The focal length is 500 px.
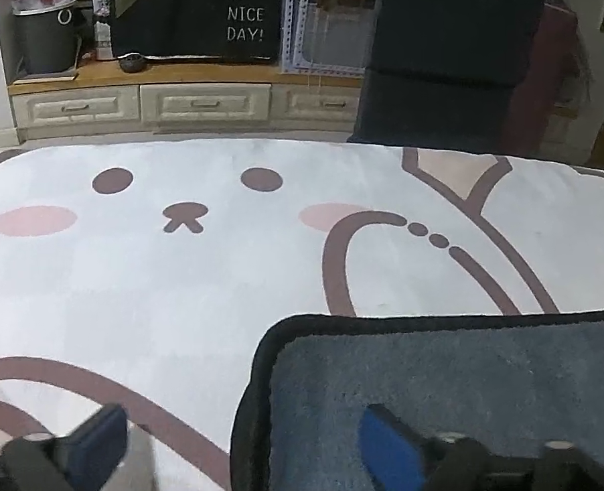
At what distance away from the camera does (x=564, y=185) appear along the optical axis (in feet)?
1.163

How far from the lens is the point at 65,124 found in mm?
1727

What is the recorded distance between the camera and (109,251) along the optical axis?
0.233m

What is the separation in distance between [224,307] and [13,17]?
6.157 feet

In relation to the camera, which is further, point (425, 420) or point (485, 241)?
point (485, 241)

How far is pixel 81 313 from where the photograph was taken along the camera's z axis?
0.202 m

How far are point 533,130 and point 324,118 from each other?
84.1 centimetres

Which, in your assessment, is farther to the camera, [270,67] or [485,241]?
[270,67]

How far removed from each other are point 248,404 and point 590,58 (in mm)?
2326

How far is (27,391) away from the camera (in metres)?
0.168

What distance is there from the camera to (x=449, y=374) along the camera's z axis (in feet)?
0.631

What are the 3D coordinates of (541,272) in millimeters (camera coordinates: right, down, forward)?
(139, 12, 267)

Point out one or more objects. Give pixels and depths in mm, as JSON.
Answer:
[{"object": "grey towel", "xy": [501, 383], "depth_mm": 192}]

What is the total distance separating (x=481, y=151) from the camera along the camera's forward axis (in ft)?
3.655

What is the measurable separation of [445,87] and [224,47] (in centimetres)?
103.0

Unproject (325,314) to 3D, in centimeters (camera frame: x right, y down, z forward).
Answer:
(1.0, 2.9, 20.8)

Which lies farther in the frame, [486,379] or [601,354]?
[601,354]

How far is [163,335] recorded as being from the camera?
19.9 cm
